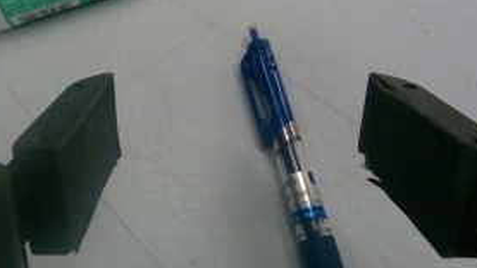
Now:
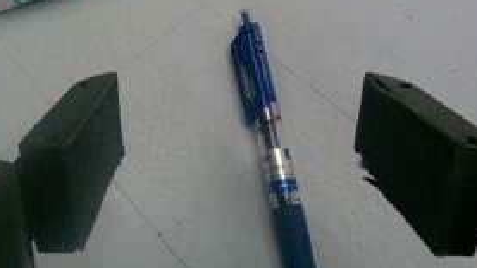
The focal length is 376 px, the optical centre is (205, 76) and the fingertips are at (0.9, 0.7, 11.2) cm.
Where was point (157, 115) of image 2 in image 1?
[163, 141]
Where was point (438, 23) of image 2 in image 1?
[454, 35]
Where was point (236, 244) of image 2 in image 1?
out of view
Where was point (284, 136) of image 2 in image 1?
[306, 159]
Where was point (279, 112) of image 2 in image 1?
[299, 132]
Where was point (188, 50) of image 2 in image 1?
[194, 70]
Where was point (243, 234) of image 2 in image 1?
out of view
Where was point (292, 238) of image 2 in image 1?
out of view
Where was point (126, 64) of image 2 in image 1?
[128, 86]
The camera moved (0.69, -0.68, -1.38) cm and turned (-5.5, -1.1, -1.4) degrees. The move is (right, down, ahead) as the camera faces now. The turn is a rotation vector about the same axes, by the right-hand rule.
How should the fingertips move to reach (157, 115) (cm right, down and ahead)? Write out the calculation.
Same point in image 1: (163, 141)
Lens distortion: small
With the camera's turn undone = (163, 141) rotated by (5.5, 1.1, 1.4) degrees = (170, 103)
Shift in x = 170 − 157 = 13 px
Pixels from centre = 170 − 205 = -35 px
Depth = (focal length × move right − pixels from centre × move ahead) ÷ shift = (376 × 0.69 − (-35) × (-1.38)) ÷ 13 = (259.44 − 48.3) ÷ 13 = 211.14 ÷ 13 = 16.2 cm
Right of the camera = (x − centre x) × depth ÷ focal length = (157 − 205) × 16.2 ÷ 376 = -2.1 cm
Down from the camera = (y − centre y) × depth ÷ focal length = (115 − 76) × 16.2 ÷ 376 = 1.7 cm
Offset = (right, down, depth) − fingertips = (-2.1, 1.7, 16.2) − (0.9, 0.7, 11.2) = (-3.0, 1.0, 5.0) cm
Between the fingers? no
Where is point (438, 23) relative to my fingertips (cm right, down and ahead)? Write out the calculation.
Same point in image 1: (454, 35)
Lens distortion: small
With the camera's turn undone = (454, 35) rotated by (5.5, 1.1, 1.4) degrees = (470, 4)
Shift in x = 470 − 438 = 32 px
Pixels from centre = 470 − 205 = 265 px
Depth = (focal length × move right − pixels from centre × move ahead) ÷ shift = (376 × 0.69 − 265 × (-1.38)) ÷ 32 = (259.44 − (-365.7)) ÷ 32 = 625.14 ÷ 32 = 19.5 cm
Right of the camera = (x − centre x) × depth ÷ focal length = (438 − 205) × 19.5 ÷ 376 = 12.1 cm
Down from the camera = (y − centre y) × depth ÷ focal length = (23 − 76) × 19.5 ÷ 376 = -2.7 cm
Offset = (right, down, depth) − fingertips = (12.1, -2.7, 19.5) − (0.9, 0.7, 11.2) = (11.2, -3.4, 8.3) cm
Between the fingers? no
